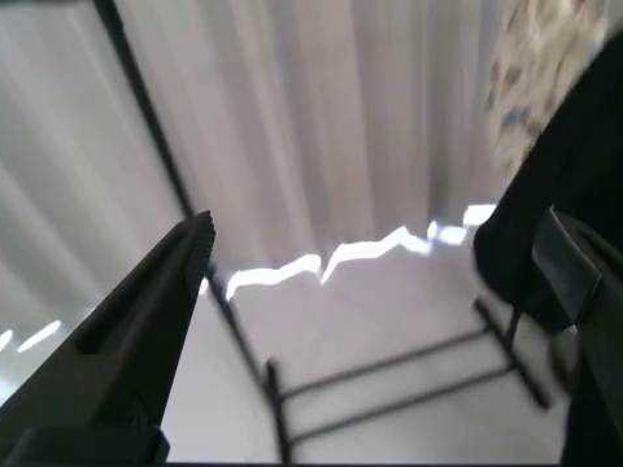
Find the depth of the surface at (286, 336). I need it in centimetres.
Approximately 141.9 cm.
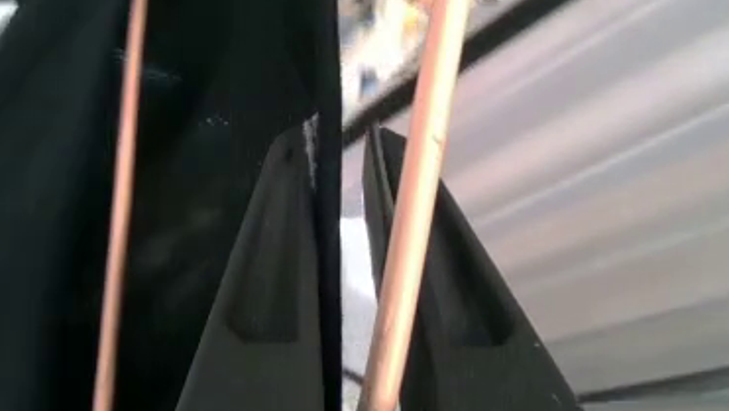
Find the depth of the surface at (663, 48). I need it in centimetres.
Approximately 105.6 cm.
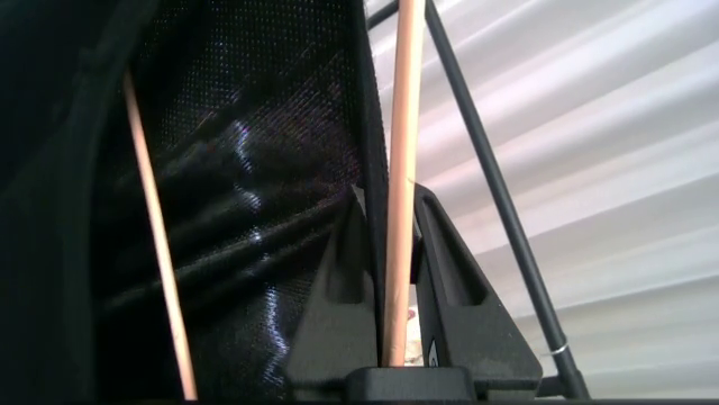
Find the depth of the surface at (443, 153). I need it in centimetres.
Approximately 120.2 cm.
